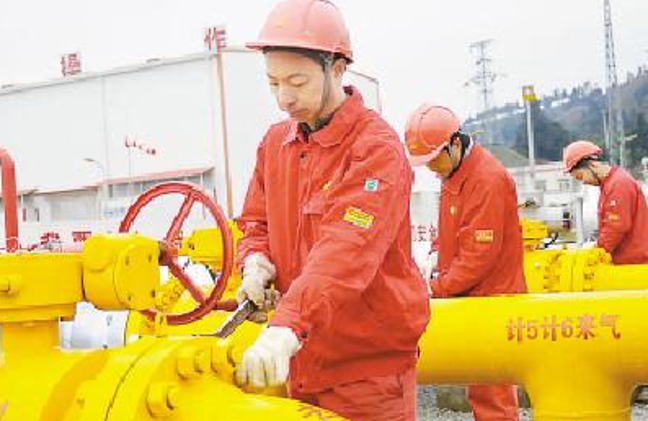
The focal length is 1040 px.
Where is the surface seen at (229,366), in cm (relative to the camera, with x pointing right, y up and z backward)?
(-17, -27, -183)

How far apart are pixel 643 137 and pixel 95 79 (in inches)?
1189

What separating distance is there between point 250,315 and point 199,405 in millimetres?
776

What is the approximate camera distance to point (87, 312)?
5.45 m

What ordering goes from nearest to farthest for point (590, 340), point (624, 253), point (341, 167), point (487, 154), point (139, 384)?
point (139, 384) → point (341, 167) → point (590, 340) → point (487, 154) → point (624, 253)

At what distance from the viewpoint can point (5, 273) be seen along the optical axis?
1920mm

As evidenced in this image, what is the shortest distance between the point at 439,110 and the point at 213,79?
21.3 metres

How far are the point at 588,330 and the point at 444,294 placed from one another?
0.95 m

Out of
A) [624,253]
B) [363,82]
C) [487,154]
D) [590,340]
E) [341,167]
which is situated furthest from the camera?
[363,82]

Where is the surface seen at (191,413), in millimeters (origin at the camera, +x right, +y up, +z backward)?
(-220, -338, -1728)

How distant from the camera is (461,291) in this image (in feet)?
13.5

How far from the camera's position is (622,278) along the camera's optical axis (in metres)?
6.08

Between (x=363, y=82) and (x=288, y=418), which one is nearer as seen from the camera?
(x=288, y=418)

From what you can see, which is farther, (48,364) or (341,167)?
(341,167)

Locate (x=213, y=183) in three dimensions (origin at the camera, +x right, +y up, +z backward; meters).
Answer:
(-2.68, 0.65, -25.10)

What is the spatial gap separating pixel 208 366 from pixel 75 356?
0.29 meters

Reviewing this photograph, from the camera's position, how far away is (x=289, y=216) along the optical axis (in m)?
2.56

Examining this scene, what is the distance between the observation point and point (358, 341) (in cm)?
241

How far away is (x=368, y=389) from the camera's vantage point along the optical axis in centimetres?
245

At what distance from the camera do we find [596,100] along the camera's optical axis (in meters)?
77.7

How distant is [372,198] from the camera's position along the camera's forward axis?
223 centimetres

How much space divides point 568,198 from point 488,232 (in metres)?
10.6

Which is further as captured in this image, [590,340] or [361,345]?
[590,340]
